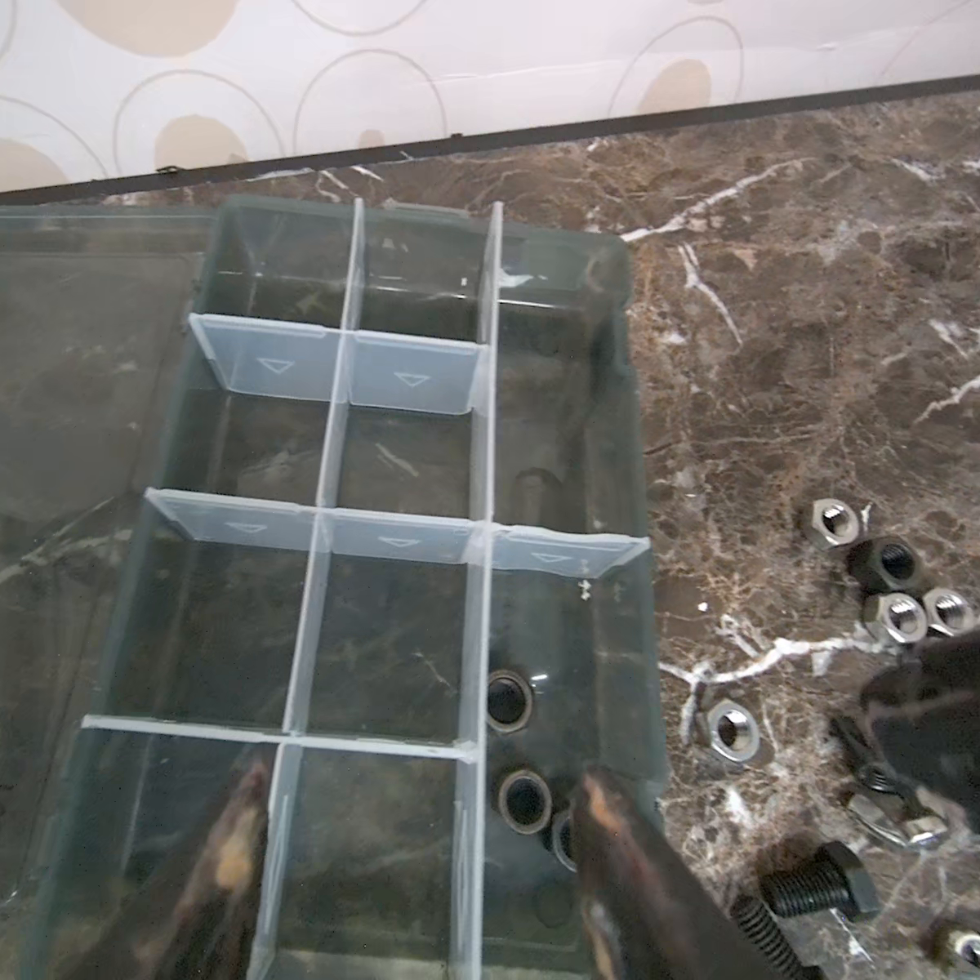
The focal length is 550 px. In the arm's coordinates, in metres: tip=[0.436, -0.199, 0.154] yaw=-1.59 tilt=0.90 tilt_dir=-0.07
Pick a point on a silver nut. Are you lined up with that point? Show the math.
Silver nut: at (890, 614)
Where the gripper would land, going straight down: (397, 772)
Gap right in the image ≈ 0.230 m
Gap up in the image ≈ 0.062 m
Image right, in the arm's axes = (cos(yaw), sin(yaw)) = (cos(-1.59), sin(-1.59)) = (-0.019, -1.000)
Image up, in the arm's axes = (-sin(yaw), cos(yaw)) = (1.000, -0.019)
Move = gap right · image right + gap up · image up = 0.230 · (-0.019, -1.000) + 0.062 · (1.000, -0.019) = (0.058, -0.231) m
New position = tip + move = (0.436, -0.199) + (0.058, -0.231) = (0.494, -0.430) m
Distance to move = √(0.058² + (-0.231)²) = 0.238 m
Lined up (within 0.02 m)? 0.238 ≥ 0.02, so no
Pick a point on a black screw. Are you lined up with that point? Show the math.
Black screw: at (830, 883)
Where the gripper would land, going straight down: (397, 772)
Gap right in the image ≈ 0.162 m
Gap up in the image ≈ -0.035 m
Image right, in the arm's axes = (cos(yaw), sin(yaw)) = (cos(-1.59), sin(-1.59)) = (-0.019, -1.000)
Image up, in the arm's axes = (-sin(yaw), cos(yaw)) = (1.000, -0.019)
Move = gap right · image right + gap up · image up = 0.162 · (-0.019, -1.000) + (-0.035) · (1.000, -0.019) = (-0.038, -0.161) m
New position = tip + move = (0.436, -0.199) + (-0.038, -0.161) = (0.398, -0.360) m
Distance to move = √((-0.038)² + (-0.161)²) = 0.165 m
Lined up (within 0.02 m)? 0.165 ≥ 0.02, so no
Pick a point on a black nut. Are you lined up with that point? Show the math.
Black nut: at (884, 563)
Where the gripper would land, going straight down: (397, 772)
Gap right in the image ≈ 0.232 m
Gap up in the image ≈ 0.084 m
Image right, in the arm's axes = (cos(yaw), sin(yaw)) = (cos(-1.59), sin(-1.59)) = (-0.019, -1.000)
Image up, in the arm's axes = (-sin(yaw), cos(yaw)) = (1.000, -0.019)
Move = gap right · image right + gap up · image up = 0.232 · (-0.019, -1.000) + 0.084 · (1.000, -0.019) = (0.080, -0.234) m
New position = tip + move = (0.436, -0.199) + (0.080, -0.234) = (0.516, -0.433) m
Distance to move = √(0.080² + (-0.234)²) = 0.247 m
Lined up (within 0.02 m)? 0.247 ≥ 0.02, so no
